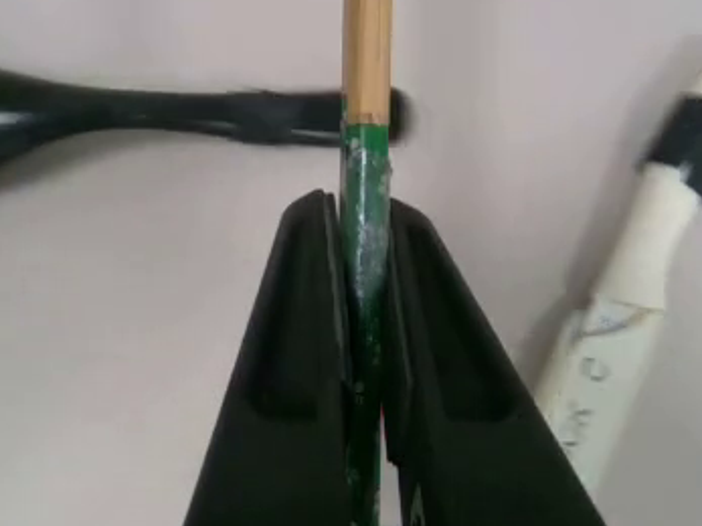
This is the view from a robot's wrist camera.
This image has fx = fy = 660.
Question: Can you tell how far the point at (543,340) is from the camera?
Answer: 240 millimetres.

Question: What's the range from the camera to the point at (642,290)?
Answer: 224 millimetres.

Question: Distance of the point at (239,207) from the lens?
Answer: 235 millimetres.

Question: What's the z-distance of the point at (294,49) from the camera?
Answer: 247 millimetres.

